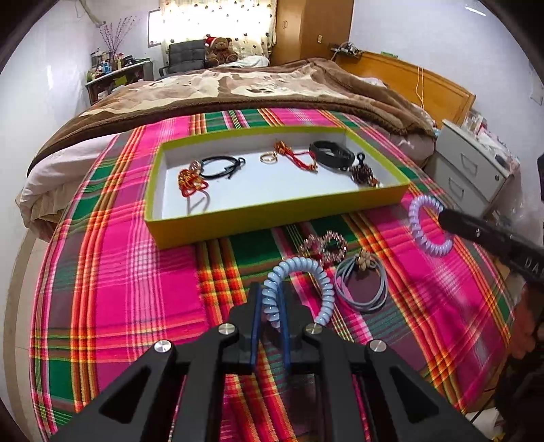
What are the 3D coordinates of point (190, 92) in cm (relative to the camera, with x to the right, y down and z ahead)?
(-34.3, -62.2, 72.0)

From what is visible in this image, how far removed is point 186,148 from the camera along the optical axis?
24.0cm

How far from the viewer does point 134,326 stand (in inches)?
4.63

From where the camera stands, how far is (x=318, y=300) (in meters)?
0.145

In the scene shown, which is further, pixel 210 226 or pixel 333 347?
pixel 210 226

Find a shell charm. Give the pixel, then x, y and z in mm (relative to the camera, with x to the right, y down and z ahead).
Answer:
(362, 282), at (77, 40, 157)

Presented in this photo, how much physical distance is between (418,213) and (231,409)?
18.3 centimetres

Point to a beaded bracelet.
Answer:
[364,173]

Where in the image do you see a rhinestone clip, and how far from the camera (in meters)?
(326, 246), 0.170 meters

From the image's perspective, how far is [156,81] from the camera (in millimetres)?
1151

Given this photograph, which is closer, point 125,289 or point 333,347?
point 333,347

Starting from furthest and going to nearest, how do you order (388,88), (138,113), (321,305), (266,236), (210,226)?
(388,88) > (138,113) > (266,236) > (210,226) > (321,305)

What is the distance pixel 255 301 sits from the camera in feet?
0.332

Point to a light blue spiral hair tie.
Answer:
(299, 268)

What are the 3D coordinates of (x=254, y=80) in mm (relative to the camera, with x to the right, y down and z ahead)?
(-86, -922, 1008)

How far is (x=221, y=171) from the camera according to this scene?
0.768 feet

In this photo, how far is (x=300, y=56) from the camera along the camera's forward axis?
1.418 m

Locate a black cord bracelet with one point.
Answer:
(221, 166)

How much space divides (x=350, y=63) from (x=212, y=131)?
193.0 centimetres

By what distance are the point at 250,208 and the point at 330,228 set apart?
3.22 inches

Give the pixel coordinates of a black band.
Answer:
(332, 154)

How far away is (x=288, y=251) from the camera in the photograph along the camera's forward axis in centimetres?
17.3

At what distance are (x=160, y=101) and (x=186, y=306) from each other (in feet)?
2.814
